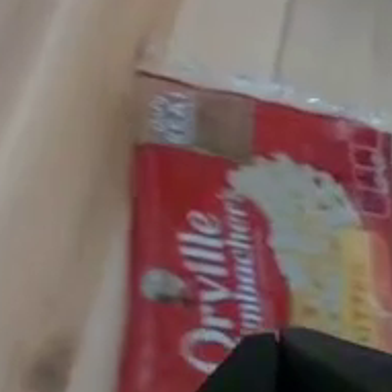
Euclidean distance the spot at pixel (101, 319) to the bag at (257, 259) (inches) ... 2
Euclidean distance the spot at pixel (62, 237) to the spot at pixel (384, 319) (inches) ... 5
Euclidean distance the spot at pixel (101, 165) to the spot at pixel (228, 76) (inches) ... 3
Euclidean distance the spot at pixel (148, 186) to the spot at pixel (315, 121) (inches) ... 3
